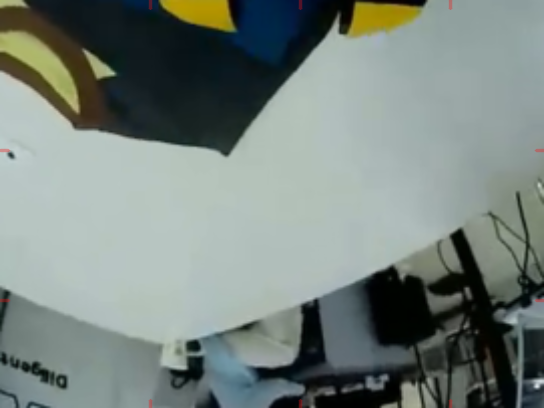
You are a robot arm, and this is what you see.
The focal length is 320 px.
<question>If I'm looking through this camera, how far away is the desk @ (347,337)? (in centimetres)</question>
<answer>190.9</answer>
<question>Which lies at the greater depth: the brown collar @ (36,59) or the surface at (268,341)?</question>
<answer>surface at (268,341)</answer>
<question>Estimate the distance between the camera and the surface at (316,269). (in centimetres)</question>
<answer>42.5</answer>
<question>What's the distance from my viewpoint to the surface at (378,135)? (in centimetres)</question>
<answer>23.8</answer>
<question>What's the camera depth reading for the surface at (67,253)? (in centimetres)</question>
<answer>38.9</answer>
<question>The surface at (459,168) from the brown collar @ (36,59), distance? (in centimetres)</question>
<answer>37.9</answer>
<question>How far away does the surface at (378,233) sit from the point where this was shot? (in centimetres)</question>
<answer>36.0</answer>
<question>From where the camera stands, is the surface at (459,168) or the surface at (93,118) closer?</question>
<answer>surface at (93,118)</answer>
